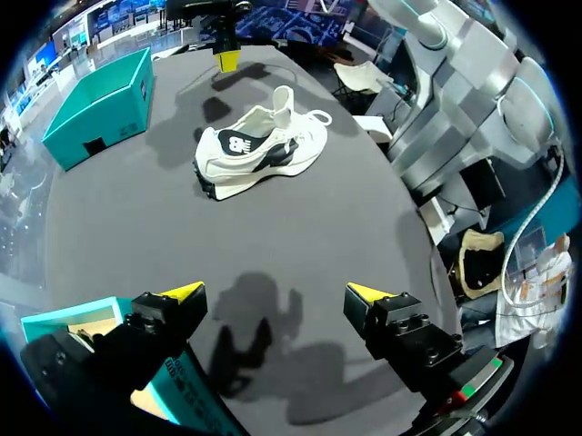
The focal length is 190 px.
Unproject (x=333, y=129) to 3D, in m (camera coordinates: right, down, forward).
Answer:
(0.135, -0.247, 0.488)

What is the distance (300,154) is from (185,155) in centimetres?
23.8

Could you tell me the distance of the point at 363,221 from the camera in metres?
0.381

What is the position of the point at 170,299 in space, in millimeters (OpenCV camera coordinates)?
(-47, 34, 64)

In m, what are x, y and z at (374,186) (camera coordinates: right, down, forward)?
(0.218, -0.076, 0.432)

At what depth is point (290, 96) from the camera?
24.5 centimetres

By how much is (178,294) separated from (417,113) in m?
0.930

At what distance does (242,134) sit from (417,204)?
35.21 inches

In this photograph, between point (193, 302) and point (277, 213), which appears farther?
point (277, 213)

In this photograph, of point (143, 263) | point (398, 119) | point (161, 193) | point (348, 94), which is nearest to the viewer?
point (143, 263)

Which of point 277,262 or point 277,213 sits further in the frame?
point 277,213

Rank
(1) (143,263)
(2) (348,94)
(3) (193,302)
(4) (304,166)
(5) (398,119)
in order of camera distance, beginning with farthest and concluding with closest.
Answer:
1. (2) (348,94)
2. (5) (398,119)
3. (4) (304,166)
4. (1) (143,263)
5. (3) (193,302)

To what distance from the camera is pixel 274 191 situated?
0.362 metres

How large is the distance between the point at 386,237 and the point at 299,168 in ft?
0.781

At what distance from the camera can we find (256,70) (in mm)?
564

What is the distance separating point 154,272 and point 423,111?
990 millimetres

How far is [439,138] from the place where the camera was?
494mm

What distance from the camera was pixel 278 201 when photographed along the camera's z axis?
1.166 ft

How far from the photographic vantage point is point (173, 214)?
0.297 m

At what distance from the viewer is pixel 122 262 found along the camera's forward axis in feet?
0.781

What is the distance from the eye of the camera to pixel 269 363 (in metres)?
0.236

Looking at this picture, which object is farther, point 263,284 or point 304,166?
point 304,166

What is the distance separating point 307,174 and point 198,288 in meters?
0.345
